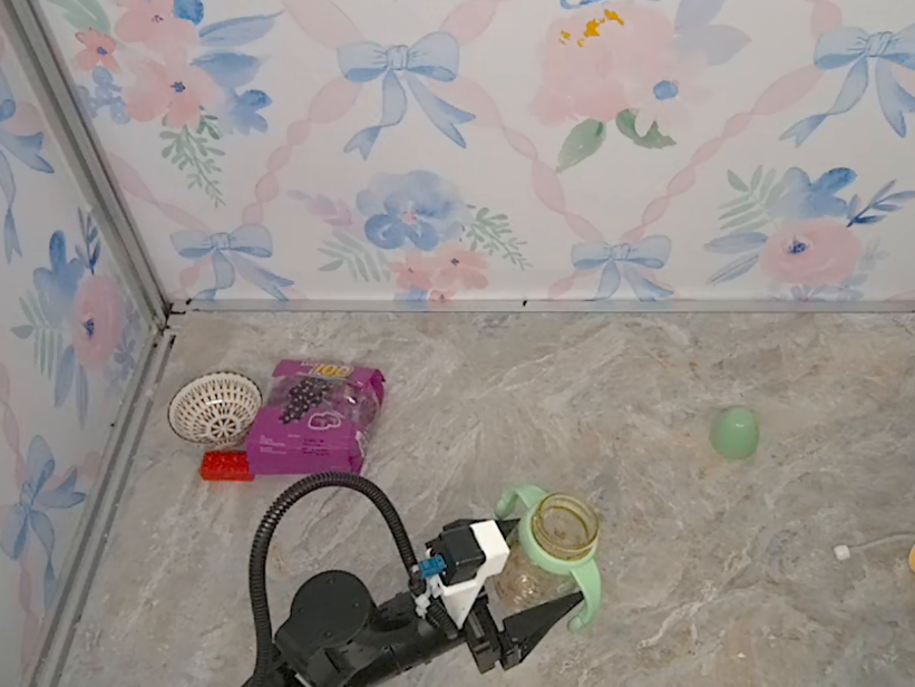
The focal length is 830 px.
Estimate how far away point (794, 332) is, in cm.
122.0
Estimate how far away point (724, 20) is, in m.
0.95
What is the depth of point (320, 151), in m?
1.08
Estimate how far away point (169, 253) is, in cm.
119.4
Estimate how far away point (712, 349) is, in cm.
119.4
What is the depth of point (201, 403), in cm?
108.1
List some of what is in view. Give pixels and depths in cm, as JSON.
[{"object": "white mesh basket", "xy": [214, 408], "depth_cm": 109.3}, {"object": "red toy brick", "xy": [212, 465], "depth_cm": 103.2}, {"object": "purple snack bag", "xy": [314, 417], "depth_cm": 101.9}]
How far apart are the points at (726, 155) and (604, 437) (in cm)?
39.8
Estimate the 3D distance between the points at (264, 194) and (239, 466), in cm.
37.1
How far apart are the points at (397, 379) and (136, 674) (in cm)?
47.9
